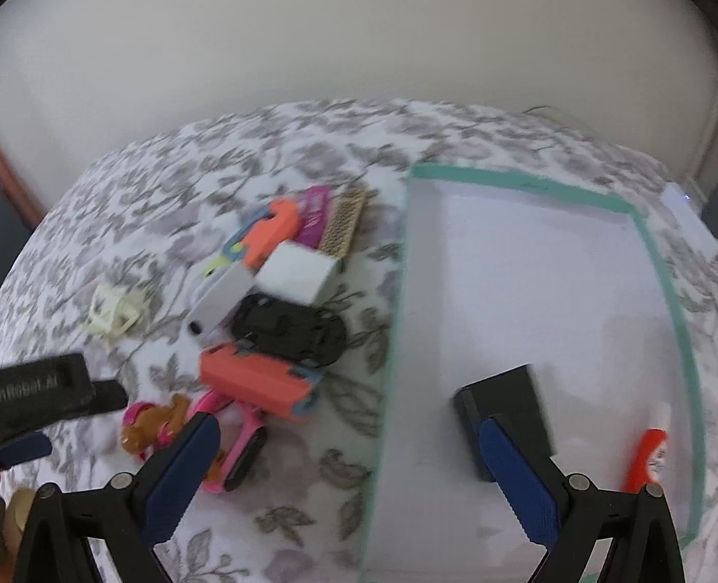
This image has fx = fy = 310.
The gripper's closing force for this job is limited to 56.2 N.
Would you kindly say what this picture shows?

It shows a gripper's view of assorted small items on a flower-patterned tablecloth beside a pale, teal-edged board or tray.

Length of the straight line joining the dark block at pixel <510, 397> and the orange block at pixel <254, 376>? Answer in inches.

5.2 in

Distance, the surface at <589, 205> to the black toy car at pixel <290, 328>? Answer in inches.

11.3 in

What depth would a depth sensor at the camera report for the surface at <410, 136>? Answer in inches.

13.3 in

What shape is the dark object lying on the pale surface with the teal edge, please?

It is a rectangular block.

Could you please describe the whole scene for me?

A table covered with a floral cloth holds a cluster of small colourful objects on the left, including a black toy car and a white box-like item. On the right is a pale board or tray with a teal edge, holding a dark block and a red and white tube. Parts of a black and blue gripper are visible at the bottom and left.

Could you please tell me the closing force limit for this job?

56.2 N

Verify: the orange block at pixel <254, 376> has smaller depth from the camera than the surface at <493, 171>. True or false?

true

